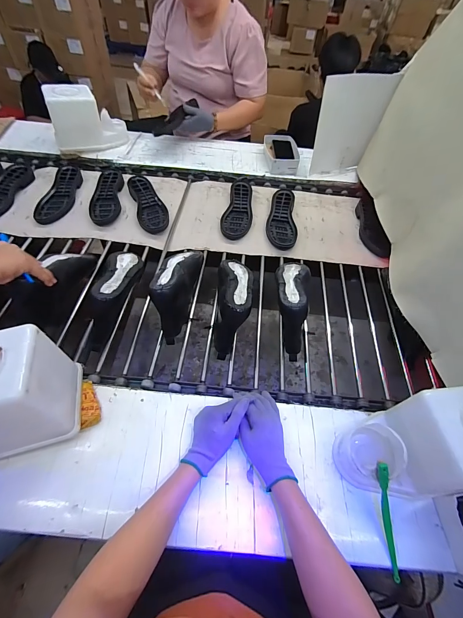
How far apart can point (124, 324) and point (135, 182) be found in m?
0.492

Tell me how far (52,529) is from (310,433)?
1.474ft

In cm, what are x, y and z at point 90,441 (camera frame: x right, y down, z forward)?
(-25.2, 23.8, 51.1)

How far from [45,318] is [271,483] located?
0.532 meters

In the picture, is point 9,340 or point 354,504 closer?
point 9,340

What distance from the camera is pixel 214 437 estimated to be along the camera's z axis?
1.549ft

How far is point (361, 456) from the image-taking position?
0.493 m

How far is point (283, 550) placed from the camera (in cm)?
43.7

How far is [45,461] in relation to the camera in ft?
1.607

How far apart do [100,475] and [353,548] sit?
0.422 metres

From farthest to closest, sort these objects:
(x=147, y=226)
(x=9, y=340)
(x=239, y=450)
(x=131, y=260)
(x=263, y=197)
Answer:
(x=263, y=197)
(x=147, y=226)
(x=131, y=260)
(x=239, y=450)
(x=9, y=340)

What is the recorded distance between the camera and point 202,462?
1.517 ft

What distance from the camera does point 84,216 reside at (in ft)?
3.024

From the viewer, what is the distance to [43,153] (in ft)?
3.647

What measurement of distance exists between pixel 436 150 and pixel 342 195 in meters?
0.369

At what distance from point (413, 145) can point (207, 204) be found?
622 mm

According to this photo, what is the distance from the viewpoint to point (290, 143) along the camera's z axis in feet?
3.680

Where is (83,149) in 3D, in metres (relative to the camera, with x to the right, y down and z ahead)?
(-0.550, -0.590, 1.059)

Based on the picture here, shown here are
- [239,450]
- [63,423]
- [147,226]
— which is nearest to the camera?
[63,423]

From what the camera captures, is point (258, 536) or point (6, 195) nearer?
point (258, 536)

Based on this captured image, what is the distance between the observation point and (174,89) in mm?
1242

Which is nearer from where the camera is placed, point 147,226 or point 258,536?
point 258,536

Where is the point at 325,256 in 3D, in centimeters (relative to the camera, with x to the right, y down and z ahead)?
(28.8, -16.3, 88.0)
